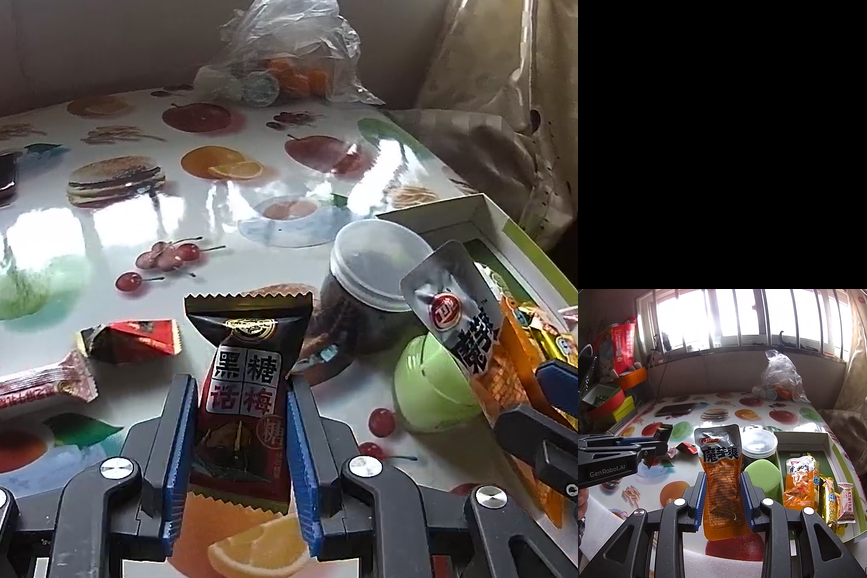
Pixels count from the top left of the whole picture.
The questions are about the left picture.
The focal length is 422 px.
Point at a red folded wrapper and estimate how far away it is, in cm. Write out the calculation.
Location: (133, 339)
Opposite edges: (129, 320), (133, 362)
Span in pixels = √((133 - 129)² + (362 - 320)²) = 42 px
True span ≈ 2.4 cm
Distance from the camera = focal length × true span / span in pixels = 422 × 2.4 / 42 = 24.1 cm
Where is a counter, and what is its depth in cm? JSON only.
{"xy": [34, 260], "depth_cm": 28.1}
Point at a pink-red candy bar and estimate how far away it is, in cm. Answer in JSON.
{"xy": [40, 397], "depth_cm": 19.7}
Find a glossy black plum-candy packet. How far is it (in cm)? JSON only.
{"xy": [247, 390], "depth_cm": 11.2}
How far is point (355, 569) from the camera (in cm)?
16.2
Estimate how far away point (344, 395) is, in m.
0.23
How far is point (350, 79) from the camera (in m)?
0.44
